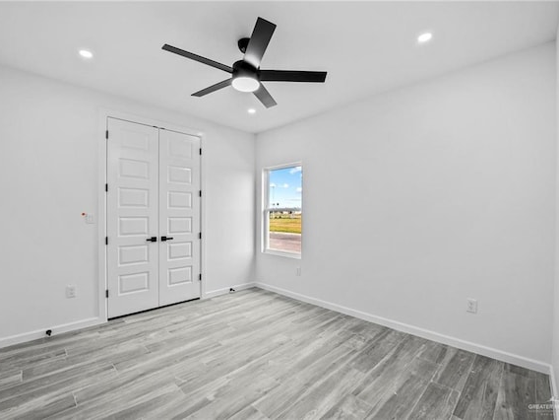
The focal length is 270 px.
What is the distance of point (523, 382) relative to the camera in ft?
7.37

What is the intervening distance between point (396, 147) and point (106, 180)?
3520mm

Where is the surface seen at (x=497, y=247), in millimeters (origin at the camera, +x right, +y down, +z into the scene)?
(2009, 350, 2596)

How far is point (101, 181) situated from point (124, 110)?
97 cm

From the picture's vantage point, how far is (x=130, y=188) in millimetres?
3493

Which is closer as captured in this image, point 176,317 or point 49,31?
point 49,31

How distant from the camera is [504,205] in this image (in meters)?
2.56

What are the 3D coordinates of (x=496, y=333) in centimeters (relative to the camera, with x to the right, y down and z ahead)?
(199, 114, 259)

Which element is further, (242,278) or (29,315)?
(242,278)

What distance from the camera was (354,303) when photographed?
3616 millimetres

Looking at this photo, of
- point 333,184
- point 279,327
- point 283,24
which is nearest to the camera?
point 283,24

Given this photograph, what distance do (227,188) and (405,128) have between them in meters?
2.80

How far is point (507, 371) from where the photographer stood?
2.39 meters

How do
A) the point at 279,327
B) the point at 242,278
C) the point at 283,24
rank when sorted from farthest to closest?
1. the point at 242,278
2. the point at 279,327
3. the point at 283,24

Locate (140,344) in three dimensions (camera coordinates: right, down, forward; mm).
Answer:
(-1438, 1383, 2752)

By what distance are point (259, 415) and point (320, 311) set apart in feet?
6.92

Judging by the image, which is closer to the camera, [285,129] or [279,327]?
[279,327]

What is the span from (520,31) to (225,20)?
232 cm

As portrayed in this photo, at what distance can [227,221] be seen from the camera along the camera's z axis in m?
4.62

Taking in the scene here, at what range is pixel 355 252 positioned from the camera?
3.61m

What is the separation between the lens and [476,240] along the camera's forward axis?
270cm

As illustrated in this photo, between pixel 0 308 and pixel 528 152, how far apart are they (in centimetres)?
518

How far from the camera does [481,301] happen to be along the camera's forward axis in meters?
2.67
